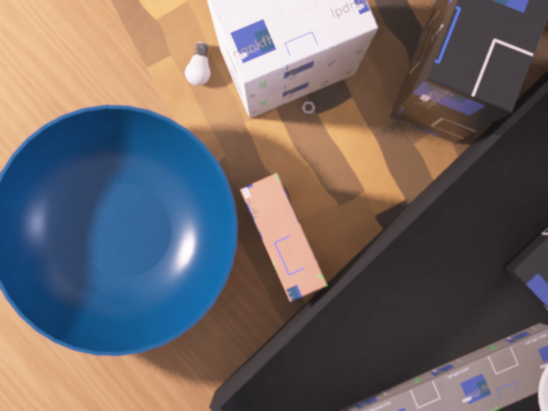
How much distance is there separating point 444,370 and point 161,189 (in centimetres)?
27.7

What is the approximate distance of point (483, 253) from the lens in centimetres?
75.9

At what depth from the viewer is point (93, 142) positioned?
2.432 feet

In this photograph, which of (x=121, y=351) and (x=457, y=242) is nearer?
(x=121, y=351)

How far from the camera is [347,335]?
75.6 cm

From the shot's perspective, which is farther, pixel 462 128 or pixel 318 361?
pixel 318 361

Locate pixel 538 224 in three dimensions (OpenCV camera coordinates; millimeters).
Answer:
(222, 16, 760)

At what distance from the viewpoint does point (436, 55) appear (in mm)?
582

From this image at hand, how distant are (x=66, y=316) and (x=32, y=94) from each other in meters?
0.191

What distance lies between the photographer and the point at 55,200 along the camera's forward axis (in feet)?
2.463

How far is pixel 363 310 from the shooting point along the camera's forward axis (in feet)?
2.483

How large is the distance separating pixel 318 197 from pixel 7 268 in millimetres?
260

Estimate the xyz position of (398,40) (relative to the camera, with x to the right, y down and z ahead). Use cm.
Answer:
(10.6, -14.0, 76.8)

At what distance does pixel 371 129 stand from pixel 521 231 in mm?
153

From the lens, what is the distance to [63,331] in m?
0.713

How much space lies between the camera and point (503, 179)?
761mm

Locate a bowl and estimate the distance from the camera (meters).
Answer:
[114, 230], 0.758 meters
